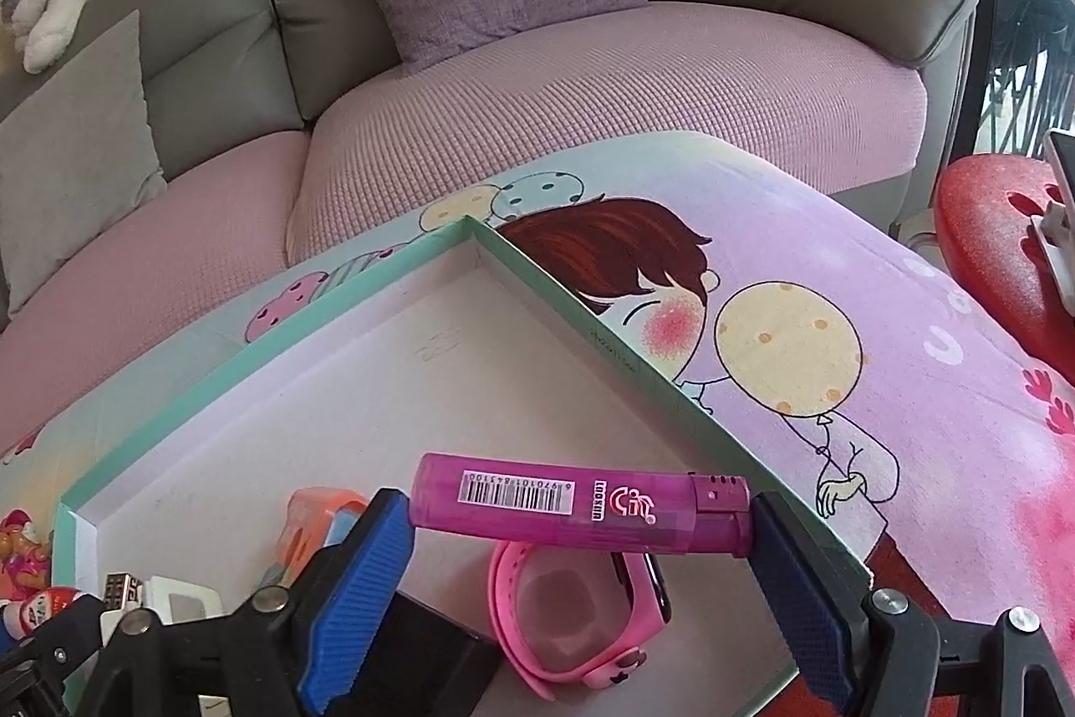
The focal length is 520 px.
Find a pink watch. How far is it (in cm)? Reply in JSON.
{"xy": [649, 609], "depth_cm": 12.0}
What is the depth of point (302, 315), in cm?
21.9
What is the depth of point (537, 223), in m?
0.275
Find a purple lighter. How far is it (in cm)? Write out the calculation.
Location: (473, 496)
Opposite edges: (578, 547), (584, 468)
Apparent size = sqrt((584 - 578)^2 + (547 - 468)^2) = 79 px
Actual size ≈ 1.8 cm
Distance = focal length * actual size / apparent size = 520 * 1.8 / 79 = 11.8 cm
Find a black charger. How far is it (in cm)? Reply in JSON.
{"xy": [427, 670], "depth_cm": 10.9}
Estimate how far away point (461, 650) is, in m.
0.112
